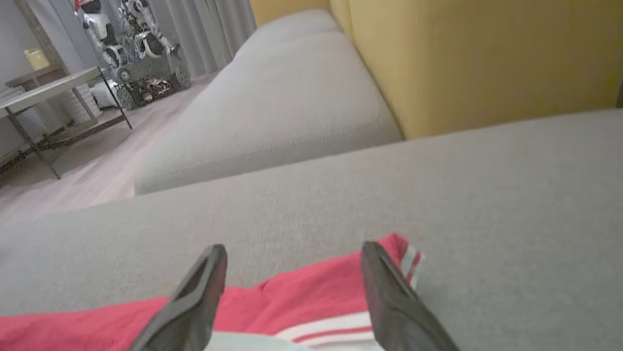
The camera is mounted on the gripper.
The spot at (93,153) vs the spot at (441,20), which is nearer the lens? spot at (441,20)
Of the spot at (461,40) and the spot at (586,230), which is a longer way from the camera? spot at (461,40)
The spot at (592,327) is how far from the camera? (in cm) Leave out the unit. 18.1
Given 20 cm, is the spot at (487,240) nearer the camera than that? No.
Distance of the spot at (569,200) from the lens? (in cm) Leave out the unit. 27.2
